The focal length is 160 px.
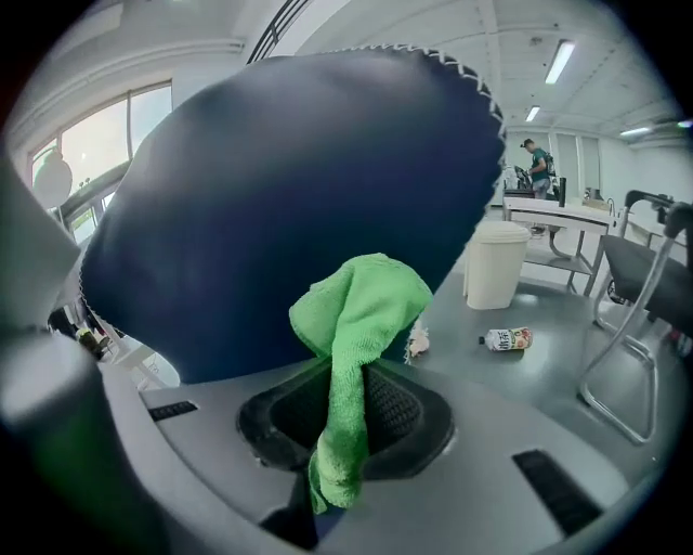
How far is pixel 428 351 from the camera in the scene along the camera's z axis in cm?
56.6

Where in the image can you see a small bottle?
[506, 338]

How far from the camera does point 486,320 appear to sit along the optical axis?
2.001 ft

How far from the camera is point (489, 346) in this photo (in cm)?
47.5

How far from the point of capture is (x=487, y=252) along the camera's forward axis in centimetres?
55.5

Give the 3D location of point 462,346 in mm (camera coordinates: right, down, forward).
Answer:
(453, 279, 538)

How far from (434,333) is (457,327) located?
11.2 cm

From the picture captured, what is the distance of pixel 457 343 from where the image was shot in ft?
1.833

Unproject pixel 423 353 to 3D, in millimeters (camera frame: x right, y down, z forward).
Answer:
(293, 303, 563)

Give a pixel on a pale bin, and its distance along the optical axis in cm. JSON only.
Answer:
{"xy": [494, 260], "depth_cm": 55.8}

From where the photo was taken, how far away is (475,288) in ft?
2.197

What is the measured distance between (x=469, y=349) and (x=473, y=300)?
0.957 ft

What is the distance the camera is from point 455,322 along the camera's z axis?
0.662 meters

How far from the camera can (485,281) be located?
2.035 ft
